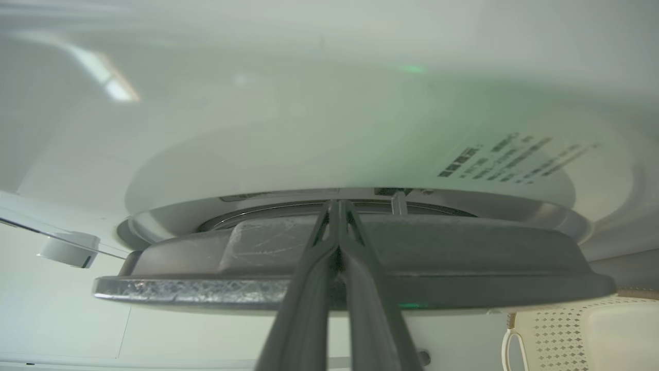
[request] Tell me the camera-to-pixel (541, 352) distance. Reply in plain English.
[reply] Somewhere near 39.2 cm.
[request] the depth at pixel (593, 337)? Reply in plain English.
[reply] Estimated at 36.2 cm.
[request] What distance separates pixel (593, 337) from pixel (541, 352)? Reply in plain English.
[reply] I'd say 7.7 cm.
